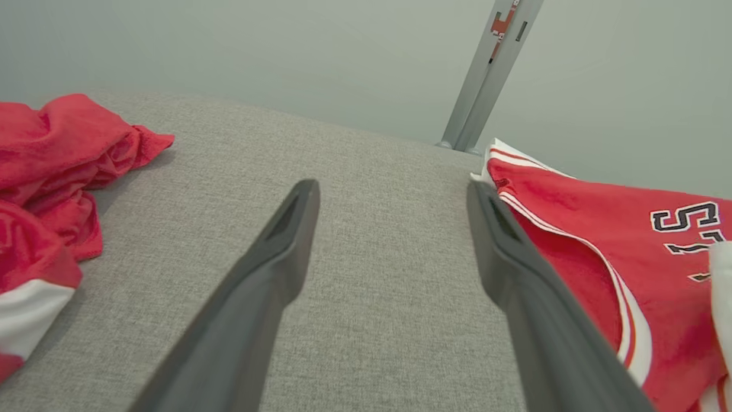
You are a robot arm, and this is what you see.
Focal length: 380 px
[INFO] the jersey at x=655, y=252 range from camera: 0.29 meters
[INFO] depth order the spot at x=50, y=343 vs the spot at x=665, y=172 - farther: The spot at x=665, y=172
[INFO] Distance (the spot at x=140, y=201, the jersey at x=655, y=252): 0.38 meters
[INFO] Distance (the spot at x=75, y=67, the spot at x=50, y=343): 0.70 meters
